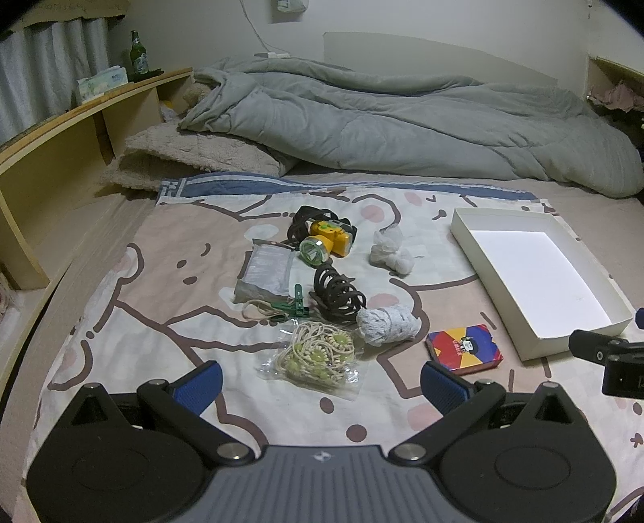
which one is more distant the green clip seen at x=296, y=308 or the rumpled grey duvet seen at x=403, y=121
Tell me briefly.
the rumpled grey duvet
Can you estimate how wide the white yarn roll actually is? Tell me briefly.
Maybe 4.1 centimetres.
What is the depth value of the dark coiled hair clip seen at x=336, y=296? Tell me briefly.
Somewhere near 37.6 centimetres.
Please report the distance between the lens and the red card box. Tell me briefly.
33.9 centimetres or so.
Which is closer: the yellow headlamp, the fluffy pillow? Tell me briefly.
The yellow headlamp is closest.
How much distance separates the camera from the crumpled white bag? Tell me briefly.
It's about 45.4 centimetres away.
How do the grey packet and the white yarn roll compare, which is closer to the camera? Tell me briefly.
Going with the white yarn roll.
